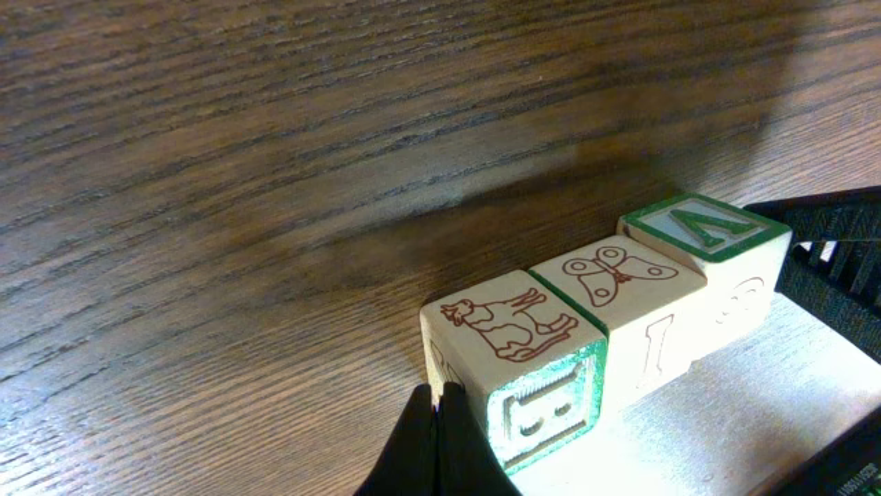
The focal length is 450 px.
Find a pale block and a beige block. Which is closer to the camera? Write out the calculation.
Pale block: at (512, 345), depth: about 9.1 cm
Beige block: at (713, 236), depth: about 11.1 cm
Compare the depths: 9.1 < 11.1
Closer: pale block
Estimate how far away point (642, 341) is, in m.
0.10
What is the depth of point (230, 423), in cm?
9.6
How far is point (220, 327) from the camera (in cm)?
8.6
